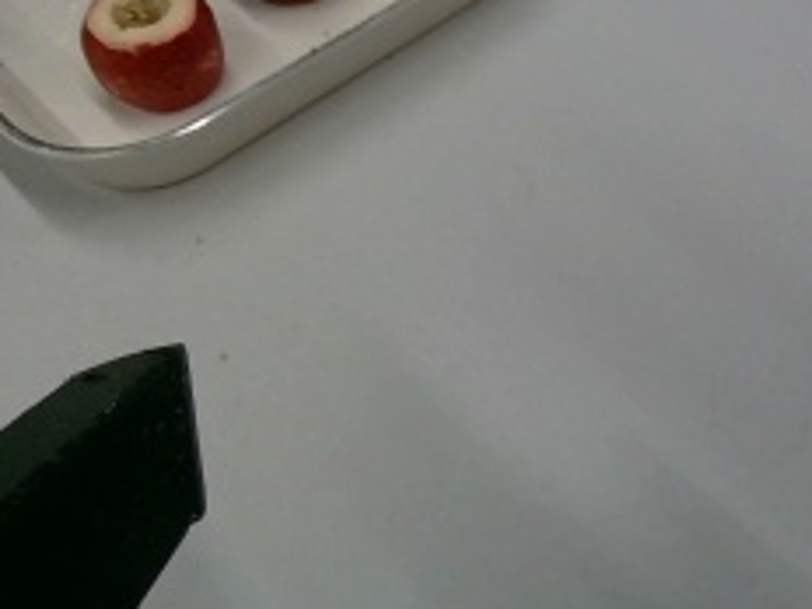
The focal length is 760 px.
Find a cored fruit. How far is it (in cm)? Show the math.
Location: (148, 33)
Edges: (82, 43), (218, 43)
Apparent size = 218 - 82 = 136 px
True size ≈ 2.9 cm
Depth = focal length * true size / apparent size = 760 * 2.9 / 136 = 16.2 cm
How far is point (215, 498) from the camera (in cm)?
13.4
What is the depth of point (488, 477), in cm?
13.7
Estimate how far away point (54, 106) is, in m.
0.18
